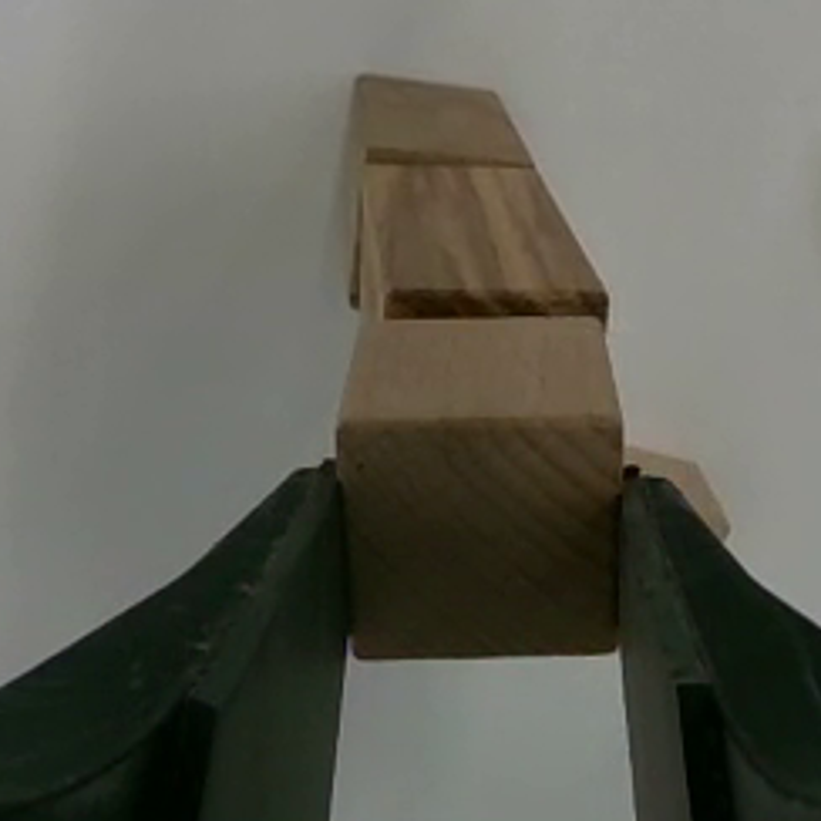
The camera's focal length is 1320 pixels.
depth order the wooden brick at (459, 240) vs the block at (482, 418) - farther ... the wooden brick
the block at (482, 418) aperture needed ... 3 cm
